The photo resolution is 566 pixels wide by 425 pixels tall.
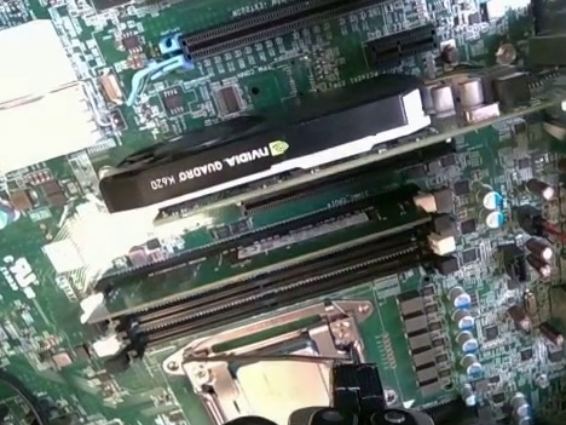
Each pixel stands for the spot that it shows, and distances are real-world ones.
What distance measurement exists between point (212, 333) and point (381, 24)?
0.495 feet

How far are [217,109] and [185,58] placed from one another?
0.079 ft

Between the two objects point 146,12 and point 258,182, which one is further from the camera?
point 146,12

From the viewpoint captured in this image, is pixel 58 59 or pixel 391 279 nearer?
pixel 58 59

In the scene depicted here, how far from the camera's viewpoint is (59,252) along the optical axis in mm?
206

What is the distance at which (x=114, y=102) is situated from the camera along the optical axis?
0.608 feet

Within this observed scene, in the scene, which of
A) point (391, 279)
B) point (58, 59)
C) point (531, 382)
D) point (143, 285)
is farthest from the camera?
point (531, 382)

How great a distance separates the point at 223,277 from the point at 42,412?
0.363 ft

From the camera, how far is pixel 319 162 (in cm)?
12.5

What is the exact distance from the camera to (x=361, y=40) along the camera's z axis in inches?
7.18

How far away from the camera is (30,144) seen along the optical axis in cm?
18.0

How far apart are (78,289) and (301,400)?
0.115 metres

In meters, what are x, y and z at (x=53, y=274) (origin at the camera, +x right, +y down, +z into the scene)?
(-0.098, 0.027, 0.209)

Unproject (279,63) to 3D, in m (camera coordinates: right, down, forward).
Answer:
(-0.001, -0.056, 0.185)

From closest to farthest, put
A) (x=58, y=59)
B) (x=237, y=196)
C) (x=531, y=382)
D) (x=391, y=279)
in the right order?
(x=237, y=196), (x=58, y=59), (x=391, y=279), (x=531, y=382)

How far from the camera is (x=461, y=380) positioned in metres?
0.239

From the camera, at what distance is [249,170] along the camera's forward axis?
0.125 m

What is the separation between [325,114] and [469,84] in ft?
0.140

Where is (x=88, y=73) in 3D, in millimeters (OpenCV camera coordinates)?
(-71, -51, 183)

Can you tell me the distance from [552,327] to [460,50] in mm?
144

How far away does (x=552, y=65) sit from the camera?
0.159 meters

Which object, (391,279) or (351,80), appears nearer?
(351,80)

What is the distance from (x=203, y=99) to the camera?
0.617 ft
